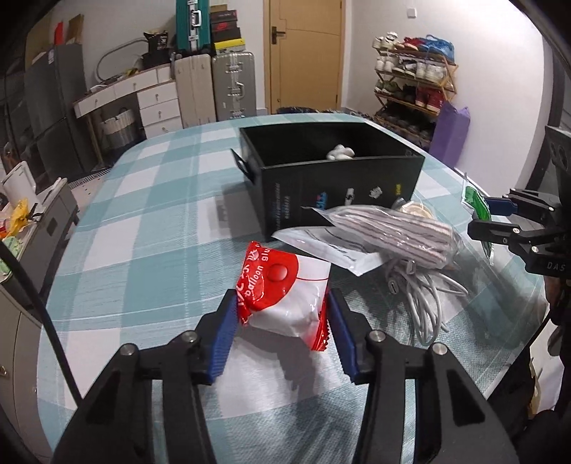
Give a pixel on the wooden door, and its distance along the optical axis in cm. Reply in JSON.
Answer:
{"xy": [303, 57], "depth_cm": 175.7}

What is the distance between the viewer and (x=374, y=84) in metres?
1.691

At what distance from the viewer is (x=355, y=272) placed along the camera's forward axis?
123 mm

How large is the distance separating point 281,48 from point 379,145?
7.519 feet

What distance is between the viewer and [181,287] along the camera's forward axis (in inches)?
6.35

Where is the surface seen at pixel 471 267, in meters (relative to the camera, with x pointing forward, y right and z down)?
(0.174, 0.205, 0.034)

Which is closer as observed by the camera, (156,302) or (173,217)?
(156,302)

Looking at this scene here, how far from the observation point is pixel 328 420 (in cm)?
9.5

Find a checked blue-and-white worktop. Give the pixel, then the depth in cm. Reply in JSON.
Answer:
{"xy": [149, 199], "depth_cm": 25.4}

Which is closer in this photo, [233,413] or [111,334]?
[233,413]

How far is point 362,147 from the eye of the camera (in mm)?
278

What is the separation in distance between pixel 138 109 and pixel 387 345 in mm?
2223

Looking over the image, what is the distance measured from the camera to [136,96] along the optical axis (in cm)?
129.3

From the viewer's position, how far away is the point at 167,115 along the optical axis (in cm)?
142.3

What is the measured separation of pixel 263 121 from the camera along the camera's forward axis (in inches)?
19.64

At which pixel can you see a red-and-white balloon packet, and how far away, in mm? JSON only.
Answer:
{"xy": [285, 296], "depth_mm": 110}

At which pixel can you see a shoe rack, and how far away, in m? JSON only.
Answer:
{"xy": [414, 89], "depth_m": 1.137}

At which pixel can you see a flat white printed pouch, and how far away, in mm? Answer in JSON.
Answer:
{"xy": [328, 246], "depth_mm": 142}

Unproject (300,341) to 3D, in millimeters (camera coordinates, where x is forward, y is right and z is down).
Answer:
(134, 11, 69)

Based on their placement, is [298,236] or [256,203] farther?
[256,203]

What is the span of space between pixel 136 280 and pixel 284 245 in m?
0.140

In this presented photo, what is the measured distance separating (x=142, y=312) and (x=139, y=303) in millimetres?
10
